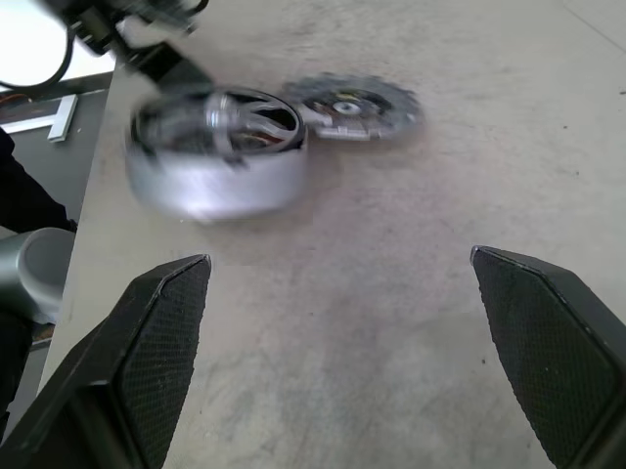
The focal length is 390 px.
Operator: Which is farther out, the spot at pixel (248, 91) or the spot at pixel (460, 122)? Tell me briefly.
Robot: Probably the spot at pixel (460, 122).
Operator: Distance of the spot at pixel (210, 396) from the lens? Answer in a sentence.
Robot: I'd say 154 mm.
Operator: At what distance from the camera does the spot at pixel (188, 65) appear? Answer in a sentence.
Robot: It's 240 mm away.
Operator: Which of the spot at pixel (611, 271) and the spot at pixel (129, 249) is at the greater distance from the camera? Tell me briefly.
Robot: The spot at pixel (129, 249), I'd say.
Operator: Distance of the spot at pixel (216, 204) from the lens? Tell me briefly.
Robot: 178 mm.
